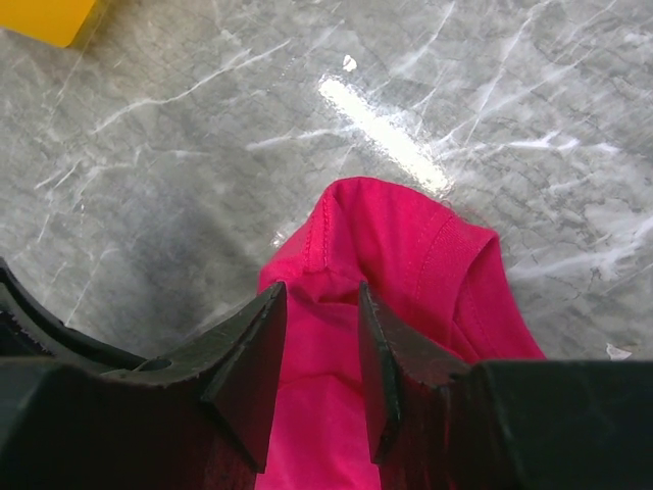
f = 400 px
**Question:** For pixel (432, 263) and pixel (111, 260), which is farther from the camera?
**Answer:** Pixel (111, 260)

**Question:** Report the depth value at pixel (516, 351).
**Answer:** 0.172 metres

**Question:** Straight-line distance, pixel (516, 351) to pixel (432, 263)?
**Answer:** 0.053 metres

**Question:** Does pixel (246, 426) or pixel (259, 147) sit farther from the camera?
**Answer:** Pixel (259, 147)

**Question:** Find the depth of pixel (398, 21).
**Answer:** 0.185 metres

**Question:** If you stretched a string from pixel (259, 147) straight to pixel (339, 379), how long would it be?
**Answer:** 0.123 metres

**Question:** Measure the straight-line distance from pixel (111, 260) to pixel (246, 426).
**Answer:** 0.189 metres

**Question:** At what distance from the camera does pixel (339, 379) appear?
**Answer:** 0.192 metres

